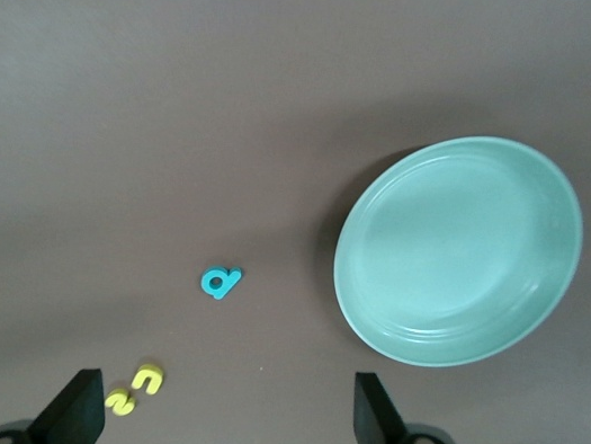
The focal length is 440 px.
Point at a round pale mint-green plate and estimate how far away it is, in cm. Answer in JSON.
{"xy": [459, 245], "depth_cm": 36.4}
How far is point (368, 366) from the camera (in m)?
0.406
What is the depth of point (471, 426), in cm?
43.5
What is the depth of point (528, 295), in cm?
37.1
